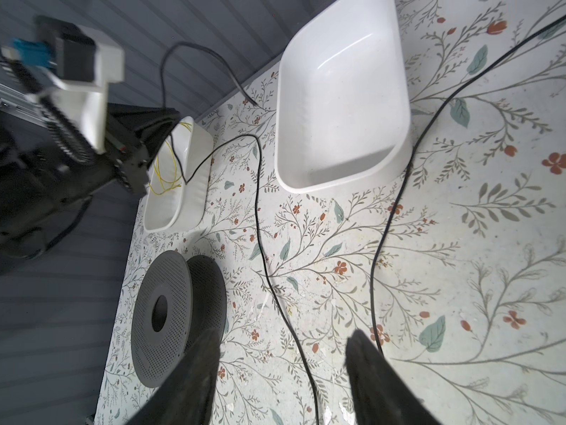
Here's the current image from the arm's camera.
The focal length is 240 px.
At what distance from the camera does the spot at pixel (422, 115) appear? 270 millimeters
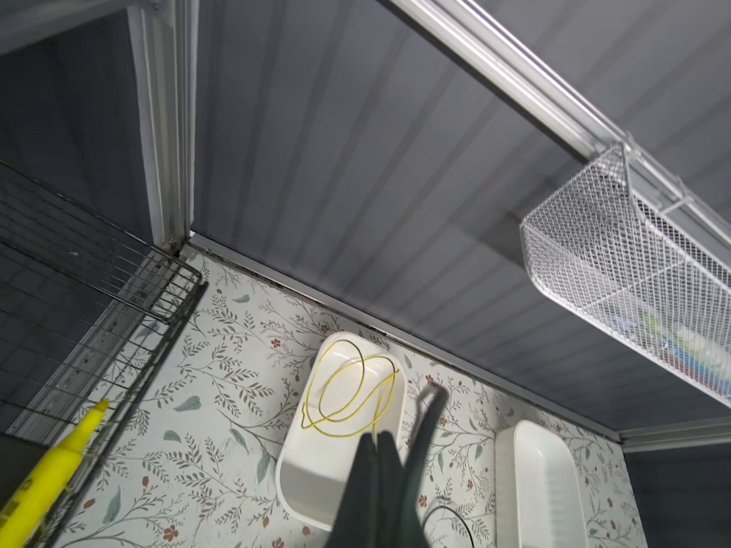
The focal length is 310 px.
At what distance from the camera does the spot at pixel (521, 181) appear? 372 millimeters
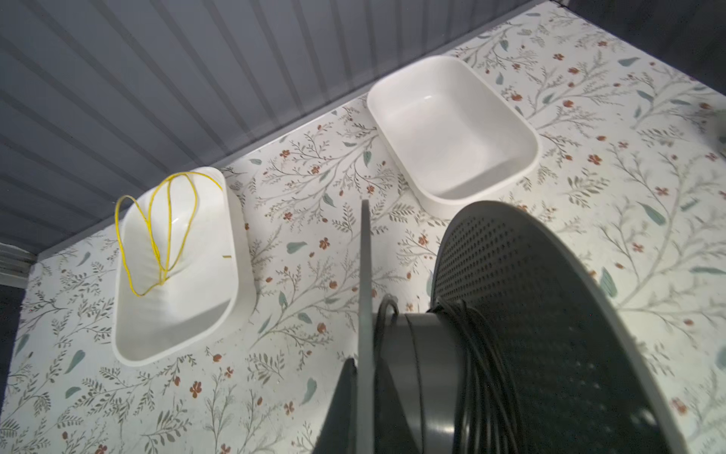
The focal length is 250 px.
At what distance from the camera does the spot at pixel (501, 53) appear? 477 millimeters
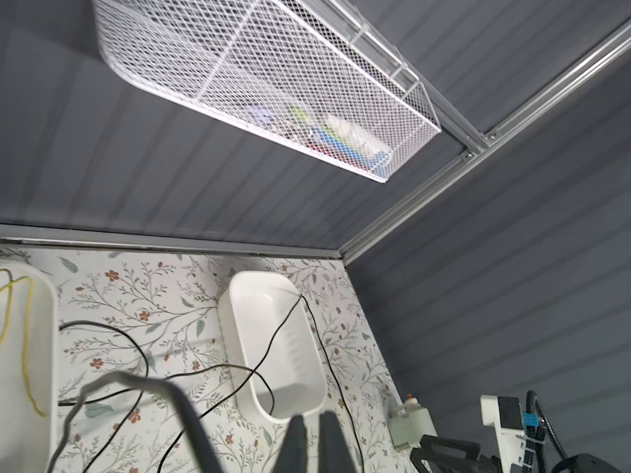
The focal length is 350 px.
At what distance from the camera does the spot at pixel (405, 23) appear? 464 millimeters
